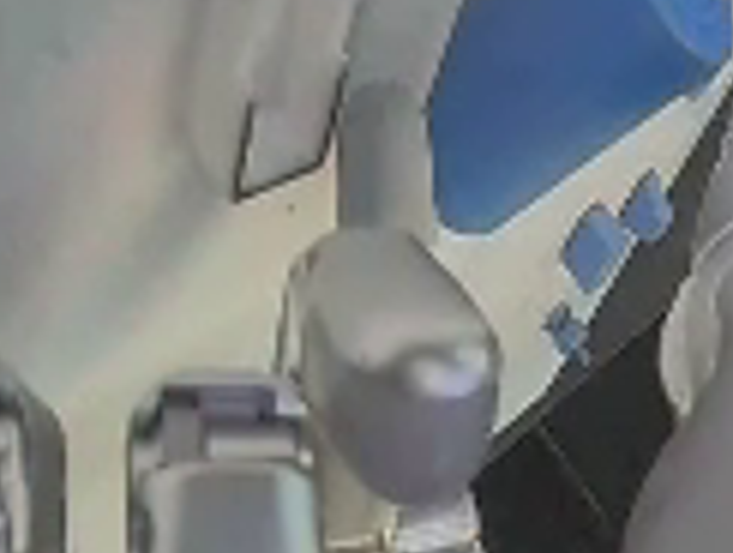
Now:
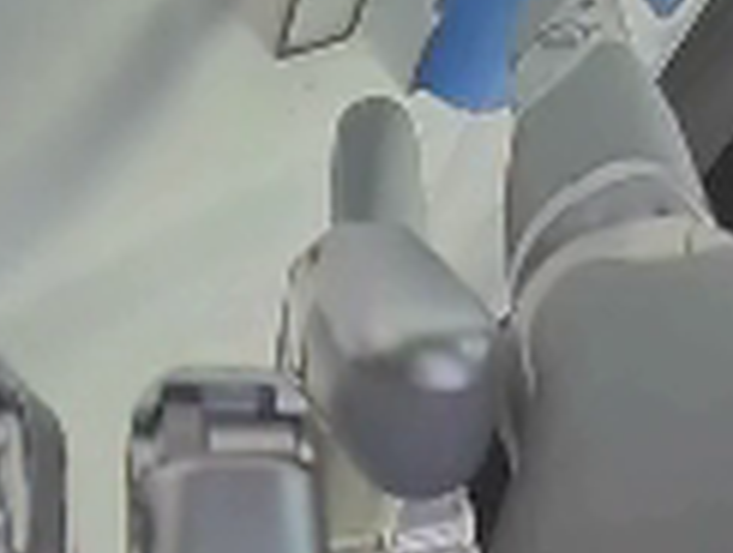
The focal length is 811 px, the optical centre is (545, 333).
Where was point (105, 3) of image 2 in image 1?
[23, 161]
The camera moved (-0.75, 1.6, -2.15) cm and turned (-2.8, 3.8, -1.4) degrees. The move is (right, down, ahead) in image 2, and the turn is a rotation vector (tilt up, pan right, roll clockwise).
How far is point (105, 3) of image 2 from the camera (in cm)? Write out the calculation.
Match in image 1: (23, 161)
Lens distortion: too large to triangulate
Depth by eye ≈ 11.0 cm
